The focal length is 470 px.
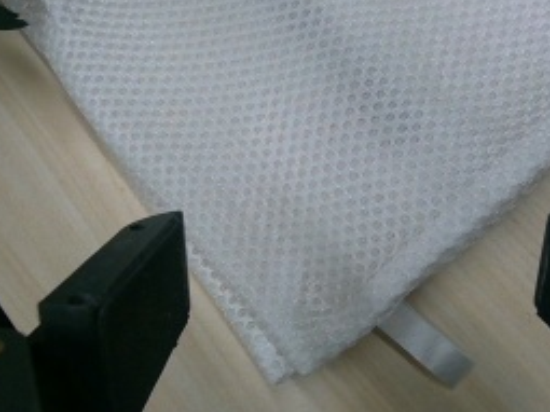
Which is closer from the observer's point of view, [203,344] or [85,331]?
[85,331]

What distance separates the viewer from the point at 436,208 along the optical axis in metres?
0.139

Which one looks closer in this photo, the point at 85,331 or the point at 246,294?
the point at 85,331

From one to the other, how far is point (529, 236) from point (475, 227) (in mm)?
17

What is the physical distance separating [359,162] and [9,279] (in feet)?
0.427

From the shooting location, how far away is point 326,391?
145mm

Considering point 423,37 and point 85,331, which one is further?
point 423,37

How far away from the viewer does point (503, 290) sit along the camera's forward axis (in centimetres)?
13.6

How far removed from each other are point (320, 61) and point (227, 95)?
34 mm

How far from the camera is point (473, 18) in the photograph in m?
0.148

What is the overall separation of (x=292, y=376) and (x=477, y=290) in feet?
0.209

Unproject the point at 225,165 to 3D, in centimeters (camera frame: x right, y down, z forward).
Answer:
(-1.6, -1.4, 16.1)

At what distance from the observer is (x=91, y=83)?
0.579 ft

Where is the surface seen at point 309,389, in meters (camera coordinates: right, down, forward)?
(0.011, 0.058, 0.146)

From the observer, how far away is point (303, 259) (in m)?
0.151

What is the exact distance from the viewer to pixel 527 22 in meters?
0.142

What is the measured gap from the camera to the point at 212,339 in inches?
6.11
